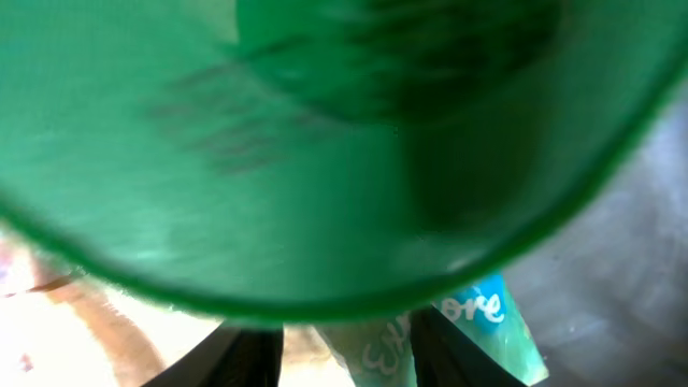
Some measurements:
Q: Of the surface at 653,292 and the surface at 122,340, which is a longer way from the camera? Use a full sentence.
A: Between the surface at 653,292 and the surface at 122,340, the more distant from the lens is the surface at 653,292.
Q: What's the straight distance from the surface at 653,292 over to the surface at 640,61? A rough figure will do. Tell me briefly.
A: The surface at 653,292 and the surface at 640,61 are 8cm apart.
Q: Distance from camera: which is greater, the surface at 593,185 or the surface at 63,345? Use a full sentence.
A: Of the surface at 593,185 and the surface at 63,345, the more distant from the viewpoint is the surface at 593,185.
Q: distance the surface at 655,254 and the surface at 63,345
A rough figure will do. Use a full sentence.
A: The distance separating the surface at 655,254 and the surface at 63,345 is roughly 18cm.
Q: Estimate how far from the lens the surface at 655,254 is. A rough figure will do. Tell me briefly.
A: The surface at 655,254 appears at a camera distance of 12cm.
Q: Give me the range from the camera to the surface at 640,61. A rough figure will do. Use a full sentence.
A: In camera coordinates, the surface at 640,61 has a depth of 11cm.
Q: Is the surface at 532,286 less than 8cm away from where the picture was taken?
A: No
